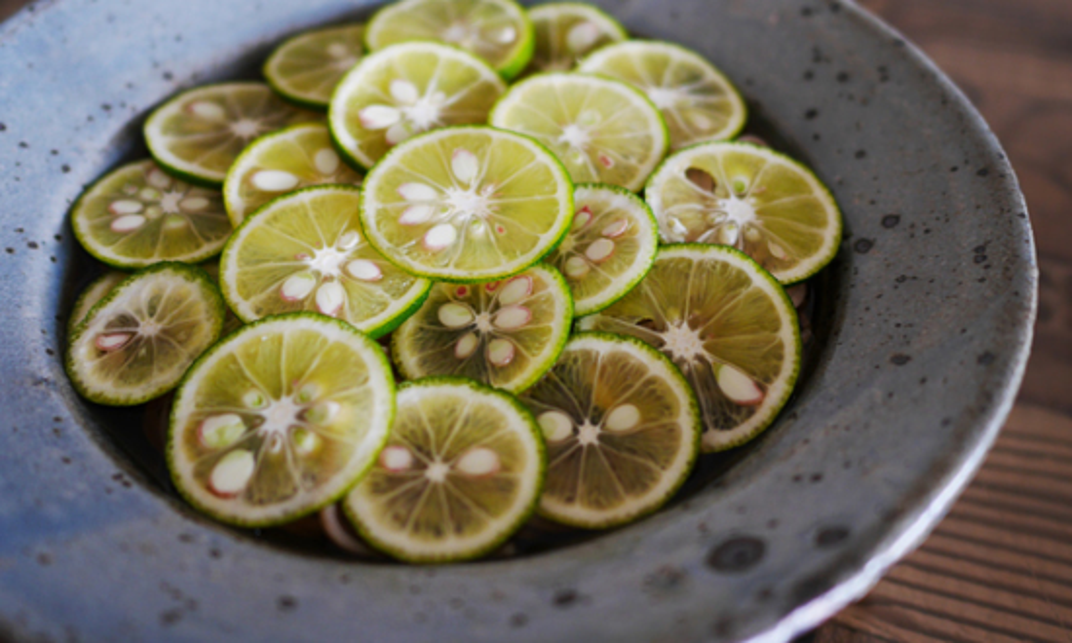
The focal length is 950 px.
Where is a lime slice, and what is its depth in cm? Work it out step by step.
Location: (279, 419)
Opposite edges: (180, 490), (381, 349)
Span in the image = √((381 - 180)² + (490 - 349)²) = 246 px
Physical span ≈ 4.1 cm
Depth = focal length · physical span / span in the image = 950 · 4.1 / 246 = 15.8 cm
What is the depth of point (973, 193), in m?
0.174
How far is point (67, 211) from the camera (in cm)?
19.4
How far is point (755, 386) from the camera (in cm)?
17.1
